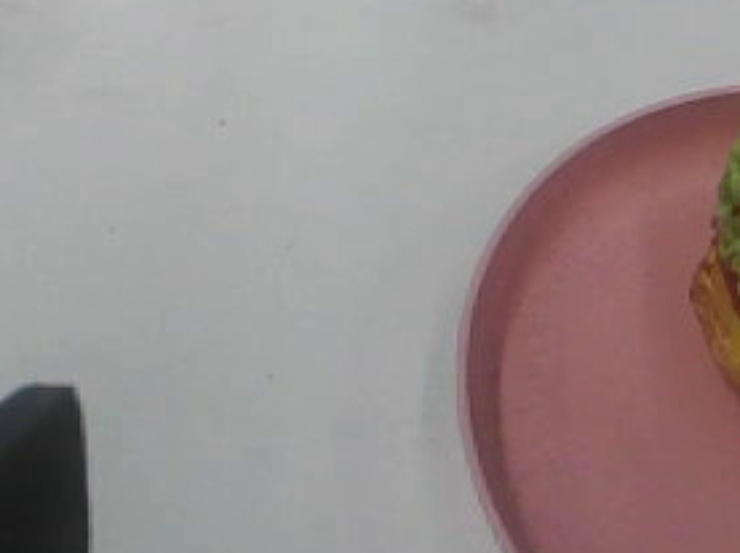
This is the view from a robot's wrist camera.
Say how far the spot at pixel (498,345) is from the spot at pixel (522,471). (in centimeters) 4.0
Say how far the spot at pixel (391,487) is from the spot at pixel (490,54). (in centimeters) 17.4
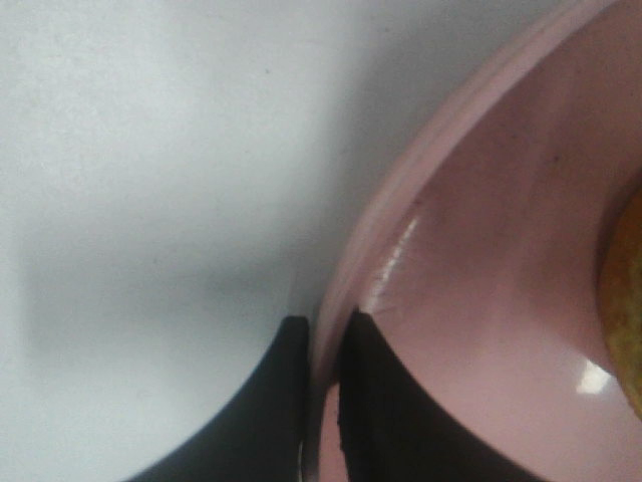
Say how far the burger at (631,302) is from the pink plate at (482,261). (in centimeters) 3.4
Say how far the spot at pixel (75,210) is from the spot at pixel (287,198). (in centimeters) 4.3
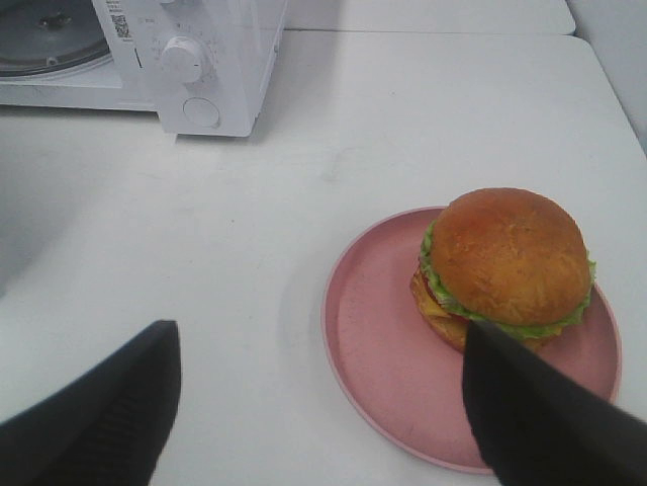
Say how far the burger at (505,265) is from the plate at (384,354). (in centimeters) 11.7
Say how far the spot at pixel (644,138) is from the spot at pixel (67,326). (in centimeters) 58.7
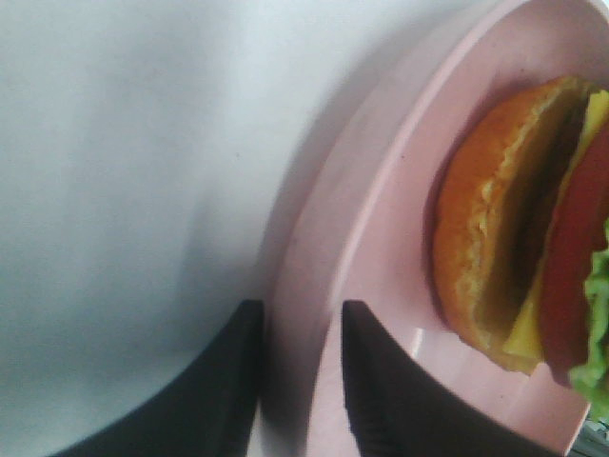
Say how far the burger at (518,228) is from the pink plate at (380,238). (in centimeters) 4.2
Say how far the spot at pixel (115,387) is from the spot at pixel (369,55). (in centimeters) 10.9
